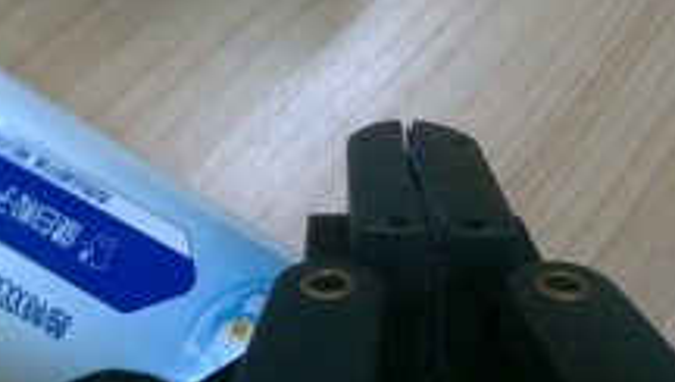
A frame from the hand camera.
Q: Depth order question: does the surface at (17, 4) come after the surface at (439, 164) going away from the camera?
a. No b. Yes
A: b. Yes
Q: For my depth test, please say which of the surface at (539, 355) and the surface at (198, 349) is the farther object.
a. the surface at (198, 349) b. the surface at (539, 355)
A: a. the surface at (198, 349)
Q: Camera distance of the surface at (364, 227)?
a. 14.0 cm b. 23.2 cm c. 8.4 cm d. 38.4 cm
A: c. 8.4 cm
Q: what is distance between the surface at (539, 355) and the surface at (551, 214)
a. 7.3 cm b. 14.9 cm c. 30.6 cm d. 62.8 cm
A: a. 7.3 cm
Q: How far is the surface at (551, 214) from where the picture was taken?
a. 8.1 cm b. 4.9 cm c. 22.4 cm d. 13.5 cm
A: d. 13.5 cm
